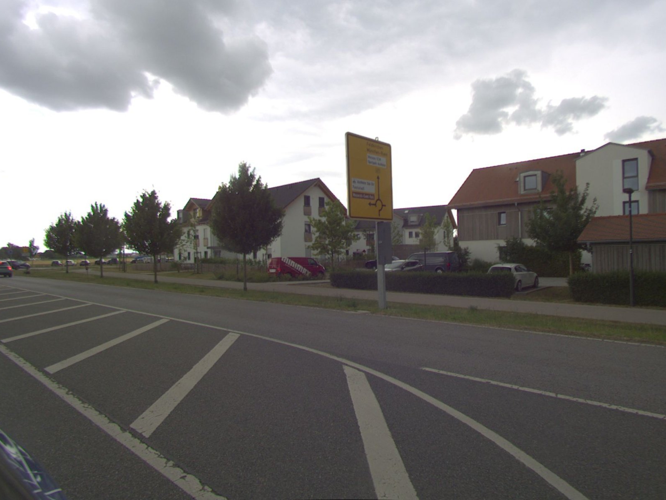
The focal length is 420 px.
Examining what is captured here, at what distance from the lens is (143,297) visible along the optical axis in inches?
687

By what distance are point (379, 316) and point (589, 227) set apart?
44.9 ft

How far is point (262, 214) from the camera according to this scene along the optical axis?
891 inches

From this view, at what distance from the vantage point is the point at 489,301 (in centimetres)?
1759

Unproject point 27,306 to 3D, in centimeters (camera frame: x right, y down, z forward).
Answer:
(-1004, 181, 1408)

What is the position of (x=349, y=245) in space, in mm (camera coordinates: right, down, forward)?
(1089, -286, 27816)

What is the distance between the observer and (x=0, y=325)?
32.1ft

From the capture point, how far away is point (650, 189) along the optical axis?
87.2 ft

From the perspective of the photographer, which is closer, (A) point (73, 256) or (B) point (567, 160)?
(B) point (567, 160)

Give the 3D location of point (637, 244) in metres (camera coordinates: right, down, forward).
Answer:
(12.28, -0.20, 16.29)

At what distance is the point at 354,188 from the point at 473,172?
31089mm

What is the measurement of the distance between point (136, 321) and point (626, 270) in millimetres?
17987

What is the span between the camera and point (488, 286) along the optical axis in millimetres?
19106

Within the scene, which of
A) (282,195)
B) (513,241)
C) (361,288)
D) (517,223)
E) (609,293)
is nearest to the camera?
(609,293)

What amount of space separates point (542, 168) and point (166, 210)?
31.3 metres

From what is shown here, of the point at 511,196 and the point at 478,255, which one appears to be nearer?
the point at 511,196

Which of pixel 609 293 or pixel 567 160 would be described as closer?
pixel 609 293

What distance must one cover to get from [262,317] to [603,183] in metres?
29.1

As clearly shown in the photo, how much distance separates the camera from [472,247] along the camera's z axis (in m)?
36.3

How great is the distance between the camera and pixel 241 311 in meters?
11.9

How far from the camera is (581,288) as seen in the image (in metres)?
16.3

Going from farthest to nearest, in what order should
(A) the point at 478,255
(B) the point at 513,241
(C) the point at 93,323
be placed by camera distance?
(A) the point at 478,255 → (B) the point at 513,241 → (C) the point at 93,323

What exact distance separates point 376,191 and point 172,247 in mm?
21663
